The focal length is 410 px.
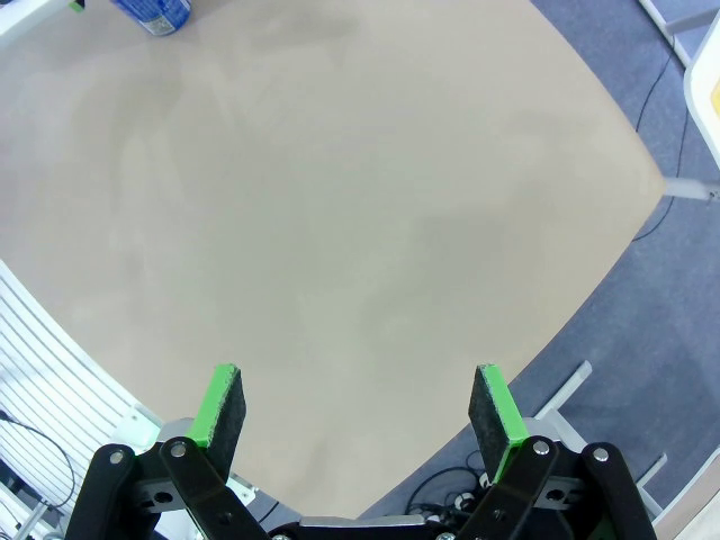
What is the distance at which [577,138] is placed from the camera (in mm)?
374

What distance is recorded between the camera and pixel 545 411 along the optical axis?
4.699 ft

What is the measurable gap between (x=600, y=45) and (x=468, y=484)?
1804 mm

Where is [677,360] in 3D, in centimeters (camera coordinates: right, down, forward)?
(149.7, 39.1, 150.2)

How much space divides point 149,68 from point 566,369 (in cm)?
160.4

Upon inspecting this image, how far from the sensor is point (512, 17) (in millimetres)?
341

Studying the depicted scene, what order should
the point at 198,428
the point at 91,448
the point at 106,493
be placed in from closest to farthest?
the point at 106,493 < the point at 198,428 < the point at 91,448

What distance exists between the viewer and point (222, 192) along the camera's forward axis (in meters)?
0.358

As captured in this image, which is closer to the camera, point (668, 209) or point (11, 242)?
point (11, 242)

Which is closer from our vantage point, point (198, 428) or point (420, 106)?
point (198, 428)

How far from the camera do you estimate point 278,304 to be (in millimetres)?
385

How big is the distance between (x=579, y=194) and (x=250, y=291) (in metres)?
0.353

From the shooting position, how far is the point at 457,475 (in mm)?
1509

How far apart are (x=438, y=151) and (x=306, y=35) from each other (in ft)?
0.545

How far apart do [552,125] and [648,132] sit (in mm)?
1323

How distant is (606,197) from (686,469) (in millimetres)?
2483

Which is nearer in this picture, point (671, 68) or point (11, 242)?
point (11, 242)

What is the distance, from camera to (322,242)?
376 millimetres

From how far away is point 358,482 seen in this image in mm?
439

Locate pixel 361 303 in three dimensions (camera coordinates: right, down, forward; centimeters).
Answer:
(0.0, 2.4, 39.2)

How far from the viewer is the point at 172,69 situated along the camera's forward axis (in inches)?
12.86

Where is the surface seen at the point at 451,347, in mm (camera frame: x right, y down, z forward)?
(93, 71, 410)

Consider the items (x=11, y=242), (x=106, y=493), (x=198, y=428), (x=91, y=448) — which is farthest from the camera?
(x=91, y=448)
